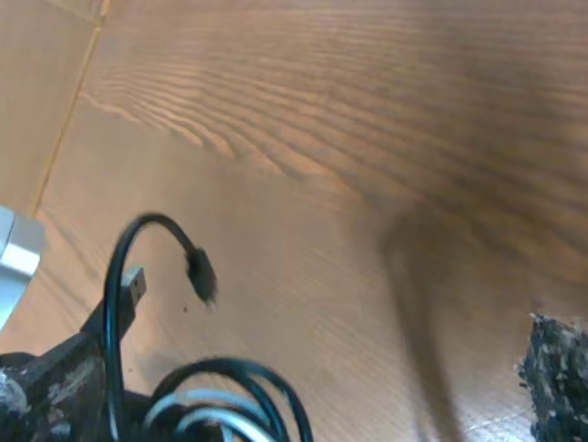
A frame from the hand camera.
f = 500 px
The picture puts the surface at <208, 282> at a depth of 17 inches.
Of the surface at <478, 179> and the surface at <219, 152>, the shallower in depth is the surface at <478, 179>.
The depth at the surface at <420, 106> is 12 inches.
The distance from the camera to the surface at <463, 17> is 12 inches.
